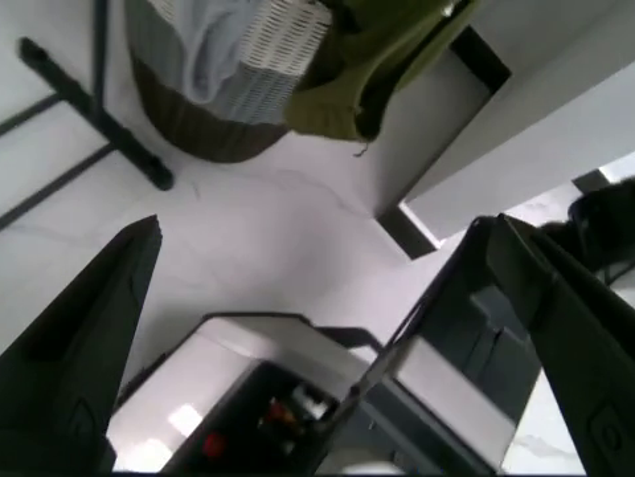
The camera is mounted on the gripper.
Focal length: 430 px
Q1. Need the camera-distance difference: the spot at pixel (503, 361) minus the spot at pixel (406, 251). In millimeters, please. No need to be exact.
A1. About -642 mm.

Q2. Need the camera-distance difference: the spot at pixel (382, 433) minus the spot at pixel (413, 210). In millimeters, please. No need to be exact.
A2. About -606 mm.

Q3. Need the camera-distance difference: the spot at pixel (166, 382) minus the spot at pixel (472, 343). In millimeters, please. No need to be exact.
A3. About 82 mm.

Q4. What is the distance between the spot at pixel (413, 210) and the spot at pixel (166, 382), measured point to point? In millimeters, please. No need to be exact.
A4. About 684 mm.

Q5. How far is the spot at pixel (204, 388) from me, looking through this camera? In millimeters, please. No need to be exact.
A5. About 550 mm.

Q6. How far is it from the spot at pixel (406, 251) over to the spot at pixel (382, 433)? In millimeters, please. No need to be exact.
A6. About 727 mm.

